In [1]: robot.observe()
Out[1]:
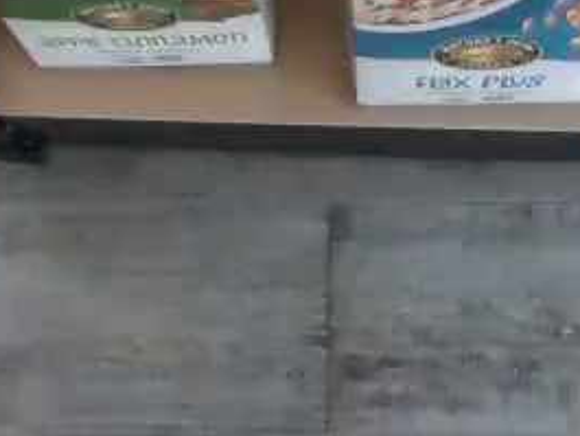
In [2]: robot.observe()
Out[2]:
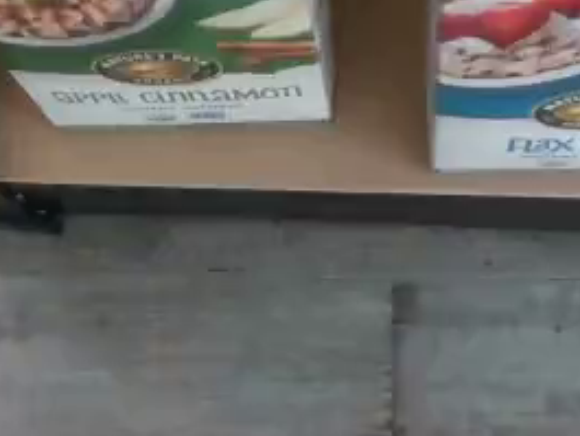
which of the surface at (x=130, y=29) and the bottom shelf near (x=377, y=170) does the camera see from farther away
Of the surface at (x=130, y=29) and the bottom shelf near (x=377, y=170), the more remote from the camera is the bottom shelf near (x=377, y=170).
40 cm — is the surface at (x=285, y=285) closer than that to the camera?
No
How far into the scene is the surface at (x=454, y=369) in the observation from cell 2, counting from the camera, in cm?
The surface at (x=454, y=369) in the observation from cell 2 lies at roughly 64.6 cm from the camera.
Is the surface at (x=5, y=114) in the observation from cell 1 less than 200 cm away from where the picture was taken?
Yes
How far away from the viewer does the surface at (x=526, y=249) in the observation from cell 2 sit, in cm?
The image puts the surface at (x=526, y=249) in the observation from cell 2 at a depth of 65.6 cm.
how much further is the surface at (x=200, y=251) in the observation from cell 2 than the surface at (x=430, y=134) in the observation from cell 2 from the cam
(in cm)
Subtracting the depth of the surface at (x=430, y=134) in the observation from cell 2 from that of the surface at (x=200, y=251) in the observation from cell 2 gives 12.9 cm.
